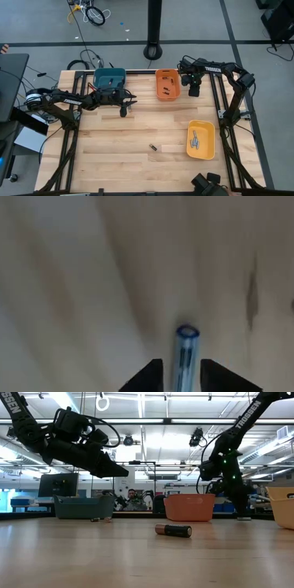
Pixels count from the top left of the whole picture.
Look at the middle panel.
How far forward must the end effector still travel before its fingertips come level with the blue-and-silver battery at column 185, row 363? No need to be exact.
About 0.01 m.
